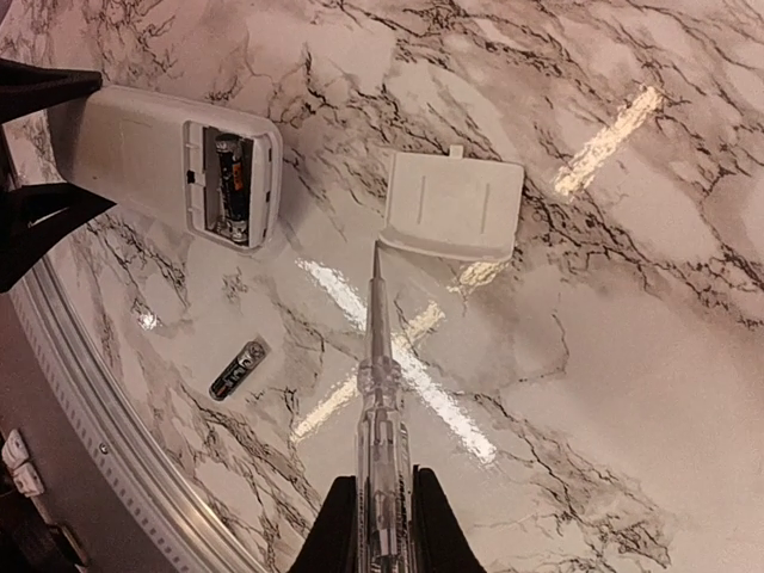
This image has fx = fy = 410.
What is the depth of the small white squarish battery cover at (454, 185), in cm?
14.6
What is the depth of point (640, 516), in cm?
13.1
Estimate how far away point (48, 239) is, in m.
0.150
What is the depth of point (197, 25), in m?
0.178
